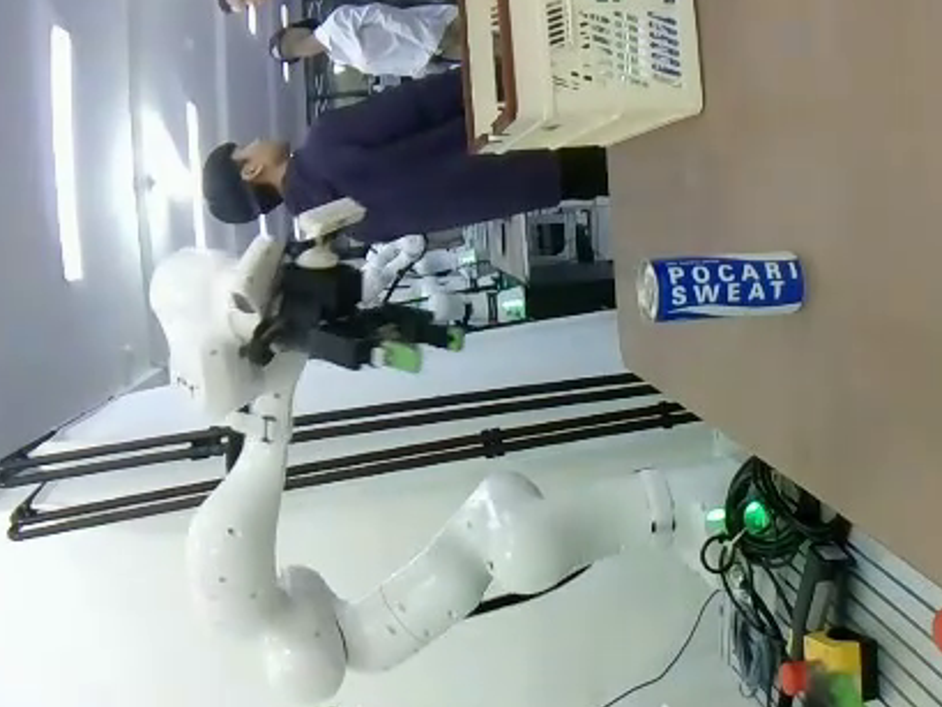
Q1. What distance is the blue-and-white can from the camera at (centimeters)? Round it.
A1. 65

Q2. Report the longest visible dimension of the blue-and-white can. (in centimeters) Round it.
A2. 14

